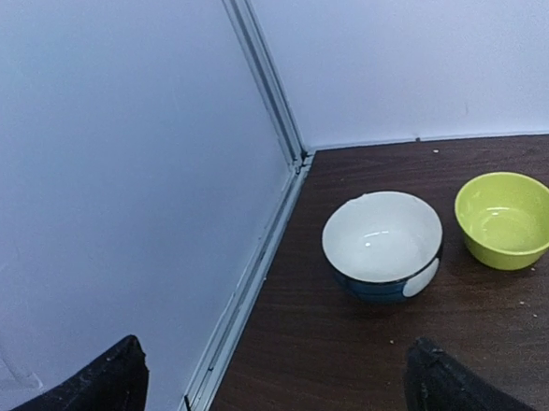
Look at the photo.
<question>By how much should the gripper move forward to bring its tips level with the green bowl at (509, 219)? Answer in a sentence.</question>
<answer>Counting only the direction the gripper points, the green bowl at (509, 219) is ahead of the jaw tips by 17.8 centimetres.</answer>
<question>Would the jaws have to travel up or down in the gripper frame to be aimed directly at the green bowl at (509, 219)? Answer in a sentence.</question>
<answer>In the end effector's frame, pointing straight at the green bowl at (509, 219) requires the gripper to move down.</answer>
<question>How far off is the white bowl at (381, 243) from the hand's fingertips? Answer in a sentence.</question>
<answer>Measured from the fingertips, the white bowl at (381, 243) is 24.4 centimetres away.</answer>
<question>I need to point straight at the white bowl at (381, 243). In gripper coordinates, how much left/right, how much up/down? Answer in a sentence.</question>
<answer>To center the white bowl at (381, 243) on the tool axis, the gripper moves 10.9 centimetres right and 8.5 centimetres down.</answer>
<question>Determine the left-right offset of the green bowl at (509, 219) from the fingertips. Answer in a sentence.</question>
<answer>The left/right gap between the gripper fingers and the green bowl at (509, 219) measures 25.1 centimetres right.</answer>
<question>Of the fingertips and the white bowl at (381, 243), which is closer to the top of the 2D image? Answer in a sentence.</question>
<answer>The white bowl at (381, 243) is closer to the top edge than the fingertips.</answer>
